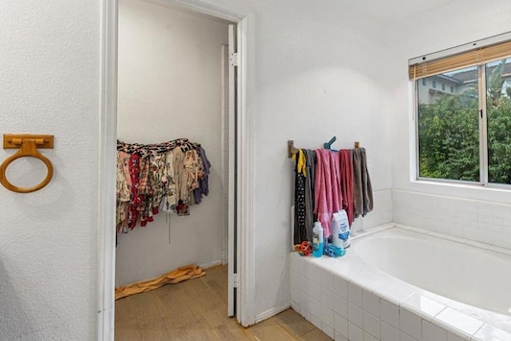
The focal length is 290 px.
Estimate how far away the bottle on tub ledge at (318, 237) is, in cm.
209.6
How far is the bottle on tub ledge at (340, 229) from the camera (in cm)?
220.7
